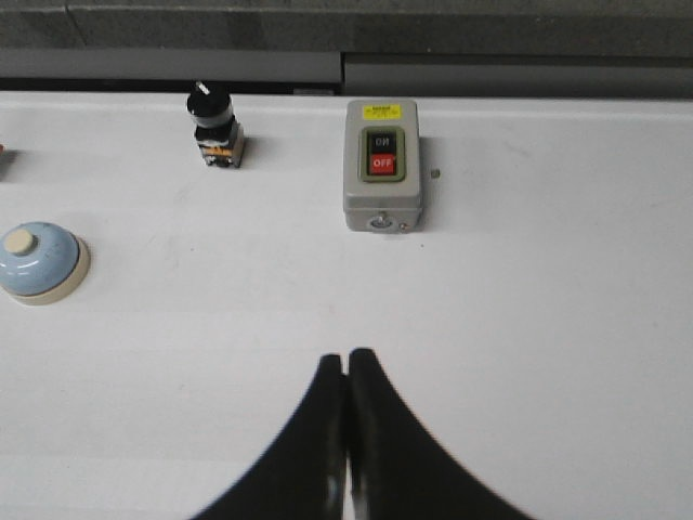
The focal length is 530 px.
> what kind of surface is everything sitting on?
the things are on a plain white tabletop.
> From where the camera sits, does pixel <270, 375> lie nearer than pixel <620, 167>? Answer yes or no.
Yes
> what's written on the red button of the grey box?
the word off
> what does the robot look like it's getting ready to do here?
maybe press or turn a switch
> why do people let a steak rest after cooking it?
resting helps the meat hold on to its juices when you cut it.
